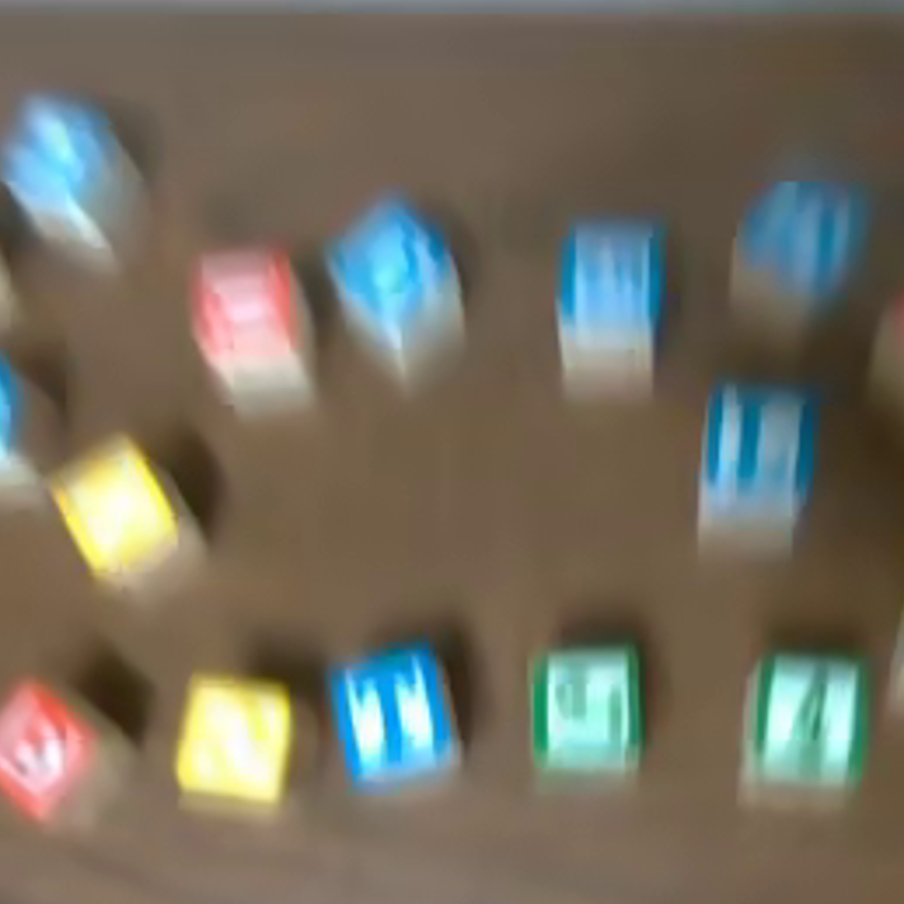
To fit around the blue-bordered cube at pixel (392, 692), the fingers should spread 33 millimeters.
